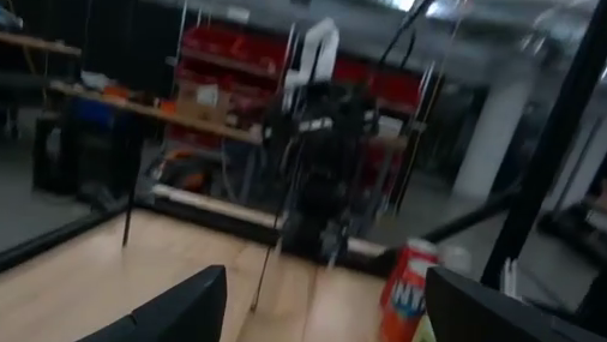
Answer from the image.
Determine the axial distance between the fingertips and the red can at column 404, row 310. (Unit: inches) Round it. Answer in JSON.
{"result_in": 14}
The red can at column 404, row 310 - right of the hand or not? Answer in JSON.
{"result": true}
